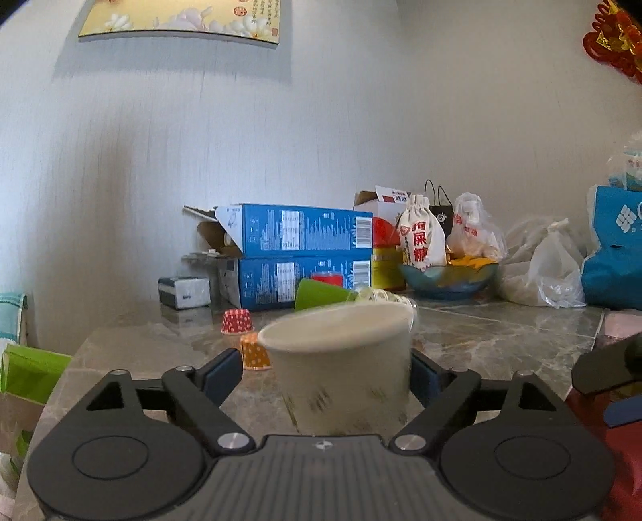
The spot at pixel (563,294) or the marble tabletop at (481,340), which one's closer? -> marble tabletop at (481,340)
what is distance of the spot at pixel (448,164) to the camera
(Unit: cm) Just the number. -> 104.0
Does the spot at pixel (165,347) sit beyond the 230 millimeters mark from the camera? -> Yes
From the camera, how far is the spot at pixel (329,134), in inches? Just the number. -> 36.0
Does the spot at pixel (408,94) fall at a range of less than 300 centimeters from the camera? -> Yes
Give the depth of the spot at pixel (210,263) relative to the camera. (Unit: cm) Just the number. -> 74.7
